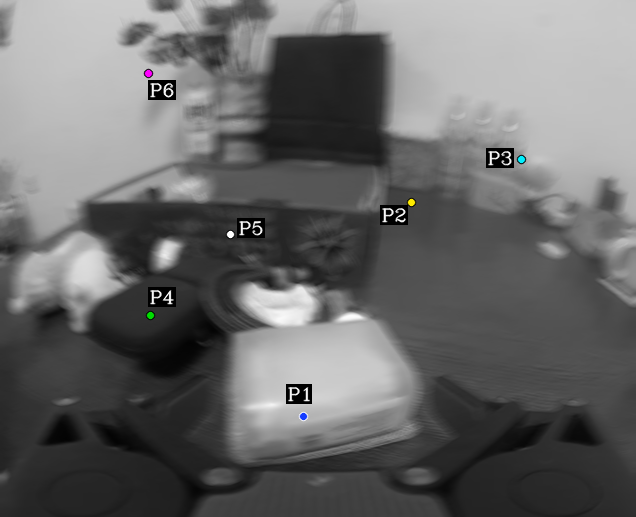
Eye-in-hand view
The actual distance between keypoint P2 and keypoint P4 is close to 49.4 centimetres.
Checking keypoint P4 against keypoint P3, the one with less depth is keypoint P4.
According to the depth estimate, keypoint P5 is 30.2 centimetres from the camera.
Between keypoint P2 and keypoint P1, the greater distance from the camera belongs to keypoint P2.
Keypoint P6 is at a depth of 83.6 centimetres.
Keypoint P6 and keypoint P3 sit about 105.6 centimetres from each other.
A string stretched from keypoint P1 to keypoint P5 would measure 20.5 centimetres.
